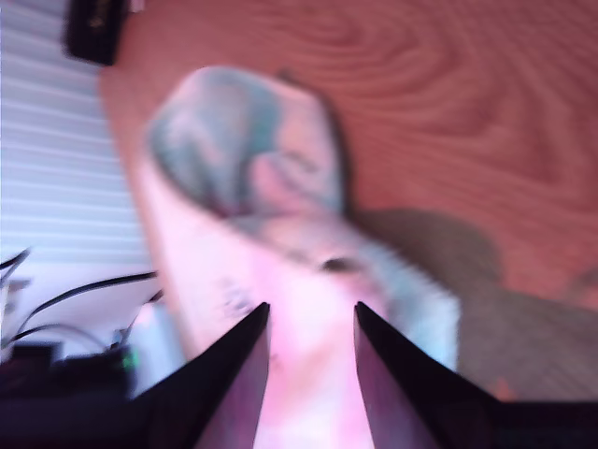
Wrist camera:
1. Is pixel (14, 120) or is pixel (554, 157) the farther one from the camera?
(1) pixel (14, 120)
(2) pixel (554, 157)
1
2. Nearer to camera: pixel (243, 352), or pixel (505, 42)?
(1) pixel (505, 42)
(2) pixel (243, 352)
2
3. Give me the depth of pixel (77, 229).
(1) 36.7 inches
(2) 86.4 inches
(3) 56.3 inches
1
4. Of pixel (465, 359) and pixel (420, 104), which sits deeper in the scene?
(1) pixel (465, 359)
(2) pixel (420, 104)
2
